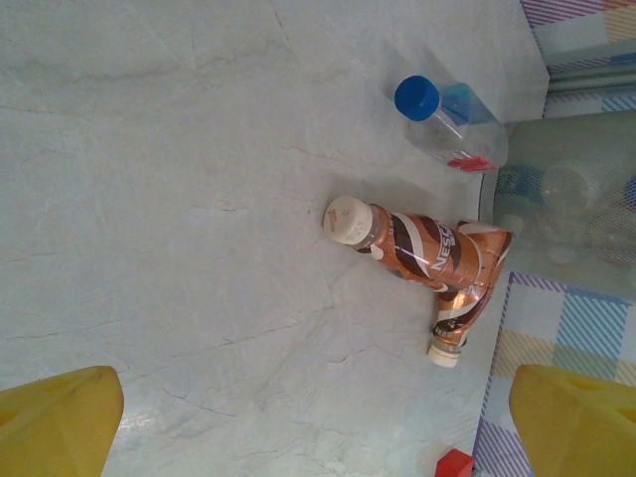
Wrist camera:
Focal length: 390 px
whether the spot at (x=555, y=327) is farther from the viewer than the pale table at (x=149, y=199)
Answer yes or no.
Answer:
yes
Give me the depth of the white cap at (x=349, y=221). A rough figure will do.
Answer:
26 cm
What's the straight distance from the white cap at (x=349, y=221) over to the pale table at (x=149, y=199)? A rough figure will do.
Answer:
13 cm
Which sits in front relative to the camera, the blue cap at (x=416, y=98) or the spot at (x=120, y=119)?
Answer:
the spot at (x=120, y=119)
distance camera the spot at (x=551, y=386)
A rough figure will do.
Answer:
8 cm
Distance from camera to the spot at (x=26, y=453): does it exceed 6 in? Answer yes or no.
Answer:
no
